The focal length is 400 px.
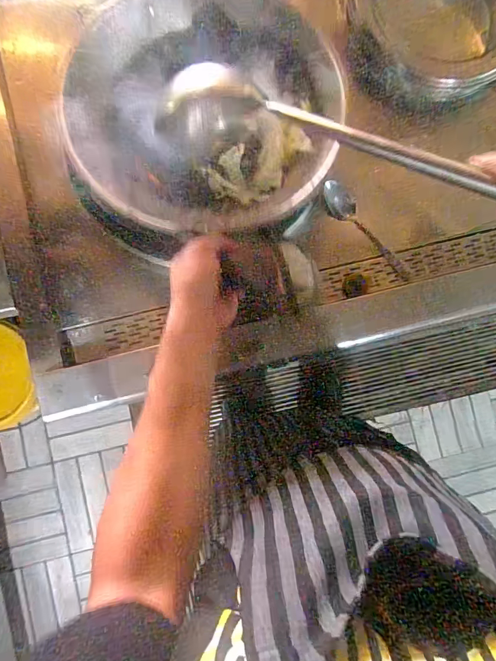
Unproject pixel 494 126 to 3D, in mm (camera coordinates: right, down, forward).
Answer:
(427, -352, 683)

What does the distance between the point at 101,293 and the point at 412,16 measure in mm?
691

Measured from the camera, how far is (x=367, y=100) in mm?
706

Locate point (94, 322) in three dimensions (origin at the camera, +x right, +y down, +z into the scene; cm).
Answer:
(-23.3, -1.2, 62.7)

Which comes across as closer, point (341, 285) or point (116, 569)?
point (116, 569)

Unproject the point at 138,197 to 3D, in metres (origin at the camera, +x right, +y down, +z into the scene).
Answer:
(-0.134, -0.165, 0.508)

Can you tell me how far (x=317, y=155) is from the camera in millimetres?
543

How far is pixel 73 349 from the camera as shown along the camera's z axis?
61.1 centimetres

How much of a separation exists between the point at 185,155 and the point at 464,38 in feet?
1.800

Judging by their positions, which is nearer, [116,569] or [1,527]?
[116,569]

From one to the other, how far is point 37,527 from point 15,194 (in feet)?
3.812

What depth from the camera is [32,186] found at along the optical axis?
0.635m

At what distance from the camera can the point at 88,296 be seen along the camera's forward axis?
633mm

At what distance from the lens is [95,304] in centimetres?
63.3

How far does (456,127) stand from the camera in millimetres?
703

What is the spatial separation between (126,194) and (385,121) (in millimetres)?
482

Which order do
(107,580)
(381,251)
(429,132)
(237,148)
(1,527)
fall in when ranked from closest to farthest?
(107,580) < (237,148) < (381,251) < (429,132) < (1,527)

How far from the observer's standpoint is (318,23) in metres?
0.670

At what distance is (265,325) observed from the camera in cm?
47.2

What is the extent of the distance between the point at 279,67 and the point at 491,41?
1.378 ft

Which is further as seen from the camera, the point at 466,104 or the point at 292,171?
the point at 466,104

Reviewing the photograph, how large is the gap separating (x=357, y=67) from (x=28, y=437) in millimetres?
1358

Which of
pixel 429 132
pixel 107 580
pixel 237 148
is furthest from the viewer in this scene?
pixel 429 132
